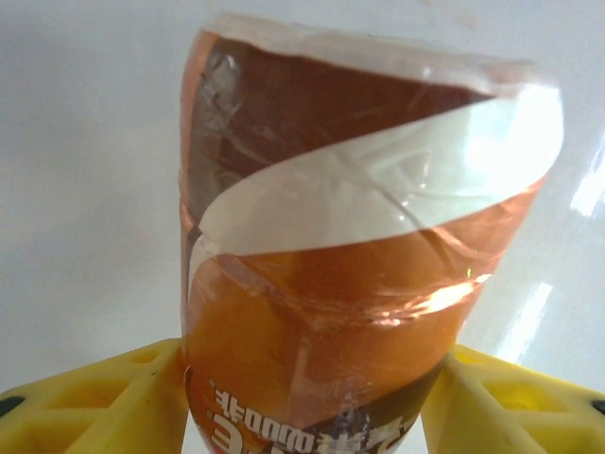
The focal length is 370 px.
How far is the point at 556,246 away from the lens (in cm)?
11.2

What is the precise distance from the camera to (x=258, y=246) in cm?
5.8

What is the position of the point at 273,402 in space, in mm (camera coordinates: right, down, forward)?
(-5, 31, 66)

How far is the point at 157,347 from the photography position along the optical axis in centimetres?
8.6

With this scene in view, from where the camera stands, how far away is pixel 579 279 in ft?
0.377

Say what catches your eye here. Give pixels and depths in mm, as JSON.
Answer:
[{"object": "orange bottle", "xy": [350, 284], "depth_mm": 57}]

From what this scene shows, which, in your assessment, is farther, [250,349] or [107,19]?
[107,19]

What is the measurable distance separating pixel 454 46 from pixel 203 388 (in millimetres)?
103

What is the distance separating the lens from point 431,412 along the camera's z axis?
0.084 metres

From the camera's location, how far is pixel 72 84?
4.85 inches

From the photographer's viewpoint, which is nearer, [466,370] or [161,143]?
[466,370]

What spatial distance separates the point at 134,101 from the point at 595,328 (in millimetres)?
168

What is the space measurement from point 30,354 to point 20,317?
22 mm

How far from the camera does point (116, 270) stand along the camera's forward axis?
149 mm

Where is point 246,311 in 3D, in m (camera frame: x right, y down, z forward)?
(-0.009, 0.014, 0.061)

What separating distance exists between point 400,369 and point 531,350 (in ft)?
0.298

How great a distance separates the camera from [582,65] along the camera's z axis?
0.094 meters

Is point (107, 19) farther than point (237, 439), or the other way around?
point (107, 19)
